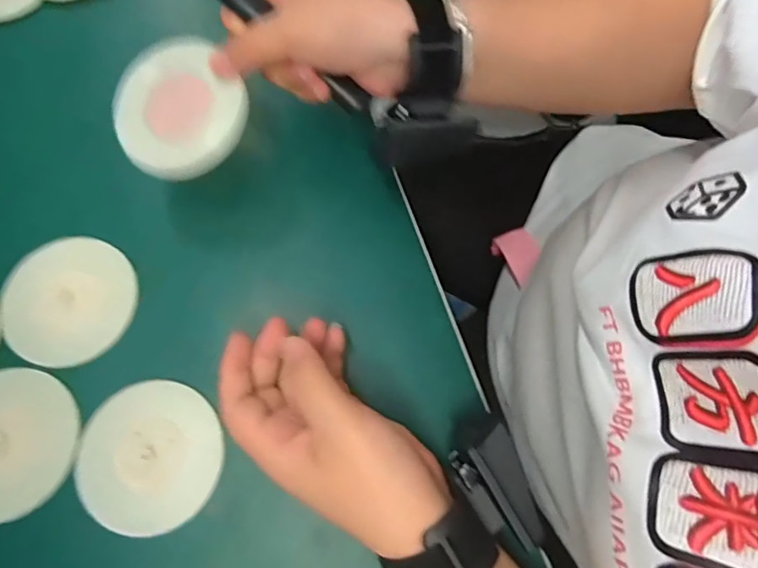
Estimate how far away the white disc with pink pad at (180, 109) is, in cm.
31.1
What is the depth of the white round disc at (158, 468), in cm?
30.8
